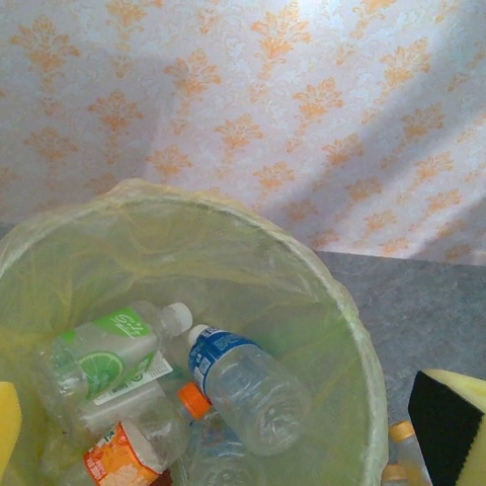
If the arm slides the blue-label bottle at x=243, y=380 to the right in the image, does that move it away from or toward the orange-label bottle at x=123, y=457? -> Away from.
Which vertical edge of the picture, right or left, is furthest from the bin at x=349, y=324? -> Left.
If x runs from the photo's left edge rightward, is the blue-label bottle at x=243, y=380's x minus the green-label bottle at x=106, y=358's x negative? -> No.
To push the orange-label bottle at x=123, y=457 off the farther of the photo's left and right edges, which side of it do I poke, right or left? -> Left.
